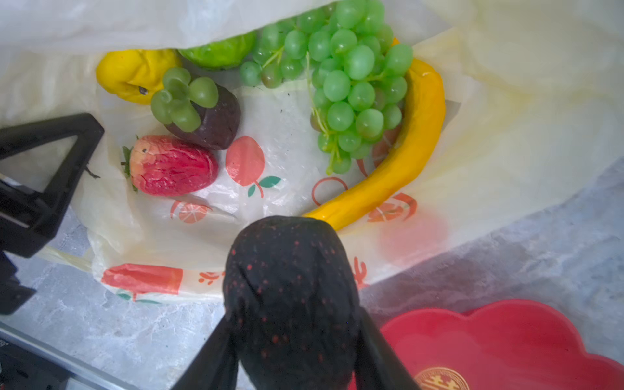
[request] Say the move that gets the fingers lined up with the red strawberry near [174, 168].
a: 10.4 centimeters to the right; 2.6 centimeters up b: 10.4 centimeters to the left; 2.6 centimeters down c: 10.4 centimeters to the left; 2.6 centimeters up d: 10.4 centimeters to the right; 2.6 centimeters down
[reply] c
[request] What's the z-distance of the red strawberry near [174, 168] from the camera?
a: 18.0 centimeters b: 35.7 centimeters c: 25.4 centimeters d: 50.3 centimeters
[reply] a
